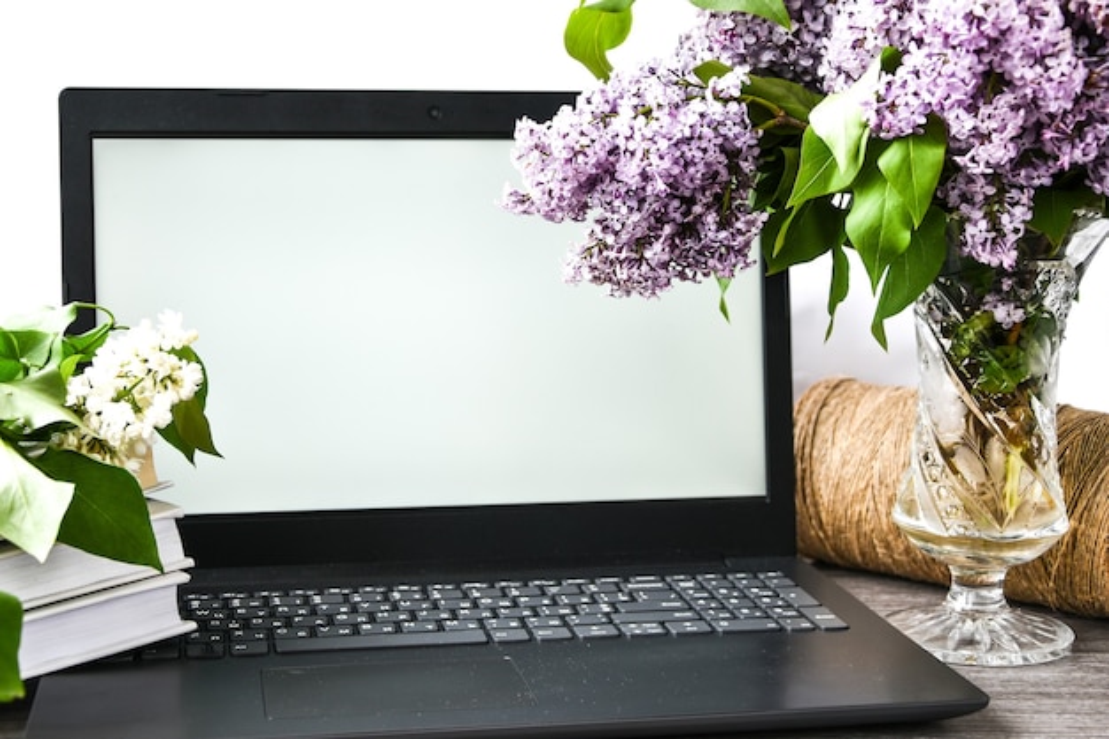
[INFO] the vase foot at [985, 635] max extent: 3.4 inches.
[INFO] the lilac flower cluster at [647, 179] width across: 3.8 inches.
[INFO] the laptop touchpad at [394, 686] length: 4.3 inches.
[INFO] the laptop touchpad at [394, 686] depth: 35.4 inches.
